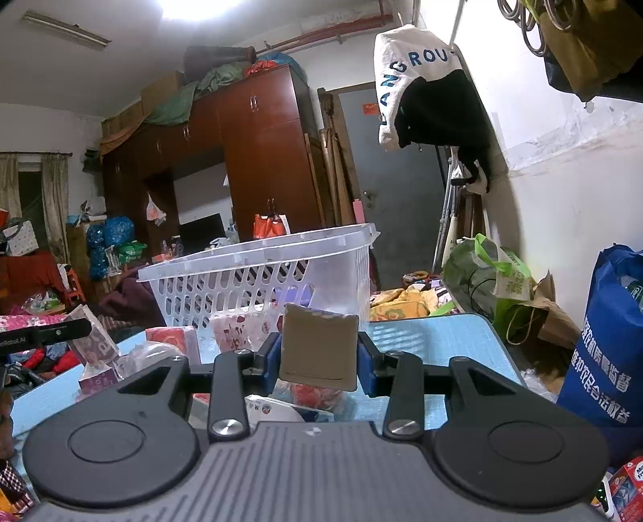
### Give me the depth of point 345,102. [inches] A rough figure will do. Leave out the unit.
99

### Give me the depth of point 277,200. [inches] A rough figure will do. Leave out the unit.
99

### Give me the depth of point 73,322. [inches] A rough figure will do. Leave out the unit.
8

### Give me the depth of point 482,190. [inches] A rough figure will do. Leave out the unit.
47

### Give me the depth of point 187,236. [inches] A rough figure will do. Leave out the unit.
124

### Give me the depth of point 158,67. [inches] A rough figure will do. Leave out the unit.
103

